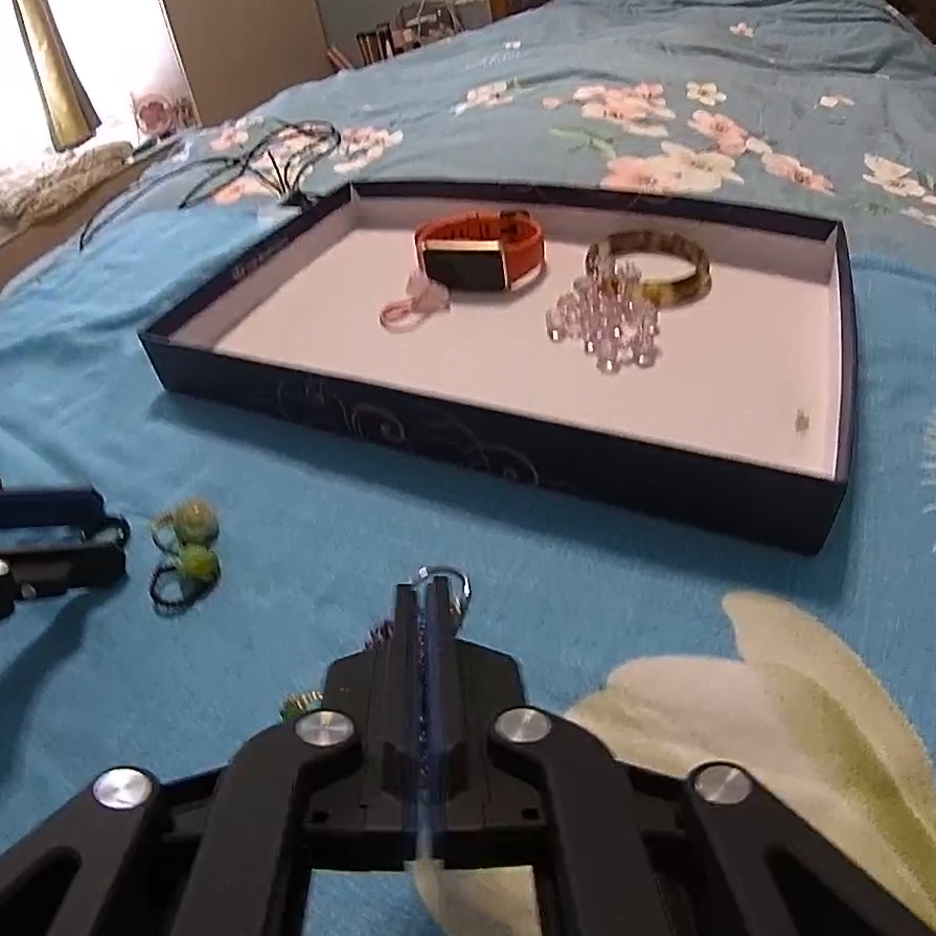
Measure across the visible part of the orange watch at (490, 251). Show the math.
Physical span ≈ 6.2 cm
Edges: (417, 255), (542, 249)
Apparent span = sqrt((542 - 417)^2 + (255 - 249)^2) = 125 px
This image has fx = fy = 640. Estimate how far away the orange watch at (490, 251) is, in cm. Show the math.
Depth = focal length * physical span / apparent span = 640 * 6.2 / 125 = 31.7 cm
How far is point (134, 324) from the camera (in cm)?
36.6
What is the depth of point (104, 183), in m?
2.009
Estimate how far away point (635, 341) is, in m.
0.252
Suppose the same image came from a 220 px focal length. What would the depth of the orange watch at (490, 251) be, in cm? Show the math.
Depth = focal length * physical span / apparent span = 220 * 6.2 / 125 = 10.9 cm
